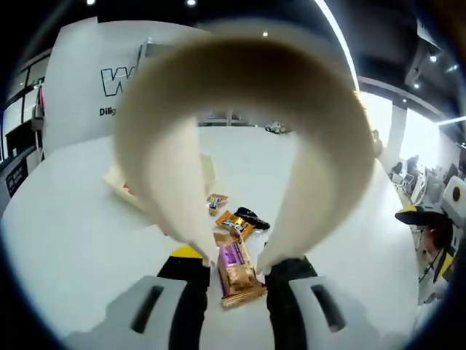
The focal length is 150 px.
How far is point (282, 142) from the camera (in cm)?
76.8
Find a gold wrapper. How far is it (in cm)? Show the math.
Position in the image: (228, 222)
Opposite edges: (220, 216), (250, 233)
Size in the image = sqrt((250 - 220)**2 + (233 - 216)**2) = 34 px
Physical size ~ 4.2 cm
Distance from the camera = focal length * physical size / size in the image = 150 * 4.2 / 34 = 18.5 cm
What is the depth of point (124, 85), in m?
1.513
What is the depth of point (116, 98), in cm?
150.7
